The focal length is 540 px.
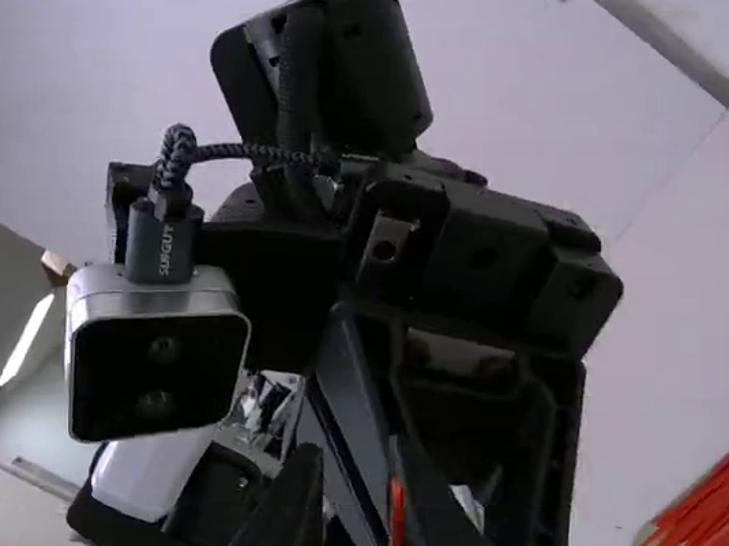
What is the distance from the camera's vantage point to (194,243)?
4.99 inches

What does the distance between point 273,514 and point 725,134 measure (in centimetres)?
91.3

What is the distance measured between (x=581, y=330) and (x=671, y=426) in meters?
0.549

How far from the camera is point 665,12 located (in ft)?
2.340

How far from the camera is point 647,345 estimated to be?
68.1cm

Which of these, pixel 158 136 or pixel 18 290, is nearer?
pixel 158 136

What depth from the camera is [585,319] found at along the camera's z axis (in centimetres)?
13.5

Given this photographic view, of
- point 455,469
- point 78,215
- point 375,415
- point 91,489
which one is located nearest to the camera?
point 375,415

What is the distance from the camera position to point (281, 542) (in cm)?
6.1

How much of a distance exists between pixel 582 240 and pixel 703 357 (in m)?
0.573

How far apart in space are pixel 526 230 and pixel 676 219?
75.3 centimetres

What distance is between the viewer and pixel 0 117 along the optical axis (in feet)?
2.535

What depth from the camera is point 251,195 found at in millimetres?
171

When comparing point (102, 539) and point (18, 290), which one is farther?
point (18, 290)

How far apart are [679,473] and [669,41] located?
1.925ft

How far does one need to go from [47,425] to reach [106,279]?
5.200 metres

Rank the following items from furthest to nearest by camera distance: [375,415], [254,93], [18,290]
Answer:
[18,290]
[254,93]
[375,415]

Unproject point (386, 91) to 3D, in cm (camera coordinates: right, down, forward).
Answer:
(0.7, -6.2, 18.2)

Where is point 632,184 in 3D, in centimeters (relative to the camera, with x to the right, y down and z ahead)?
(41.4, -13.7, 82.9)

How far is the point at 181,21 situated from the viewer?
0.728 metres

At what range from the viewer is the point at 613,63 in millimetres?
773

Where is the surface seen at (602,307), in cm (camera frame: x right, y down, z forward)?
(5.9, 0.8, 13.3)

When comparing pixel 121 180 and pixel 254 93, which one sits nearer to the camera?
pixel 121 180
